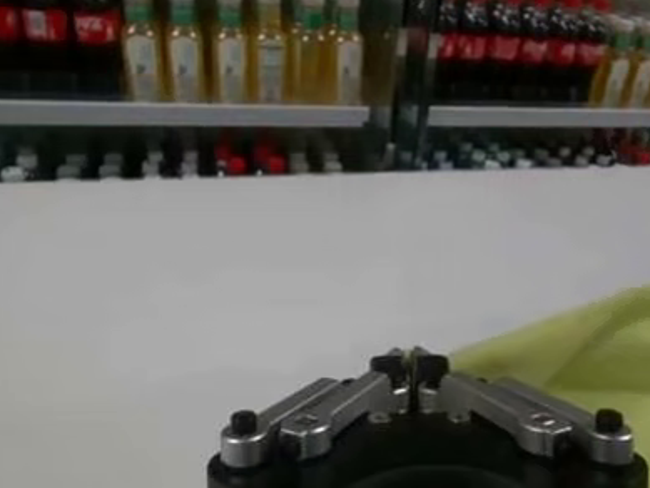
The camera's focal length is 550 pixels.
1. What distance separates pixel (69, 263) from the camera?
15.4in
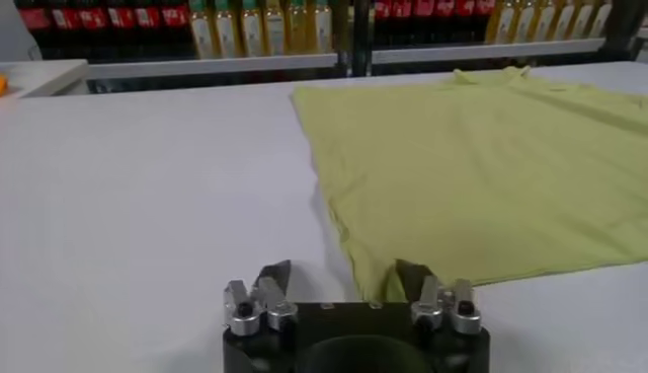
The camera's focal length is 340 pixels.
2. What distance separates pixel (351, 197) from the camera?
12.0in
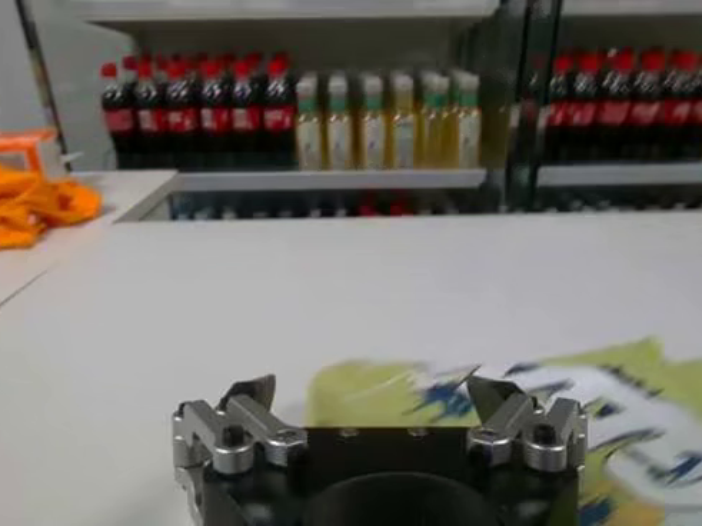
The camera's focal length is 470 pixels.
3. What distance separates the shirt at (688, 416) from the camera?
11.1in
